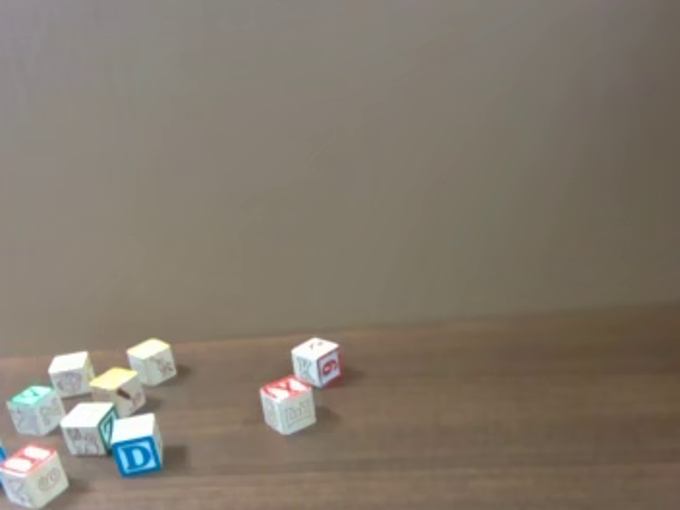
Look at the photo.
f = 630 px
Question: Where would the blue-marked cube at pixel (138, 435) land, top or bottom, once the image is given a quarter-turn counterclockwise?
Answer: bottom

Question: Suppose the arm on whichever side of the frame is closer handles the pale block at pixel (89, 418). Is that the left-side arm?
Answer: yes

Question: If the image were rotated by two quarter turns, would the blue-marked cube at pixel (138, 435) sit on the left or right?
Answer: right

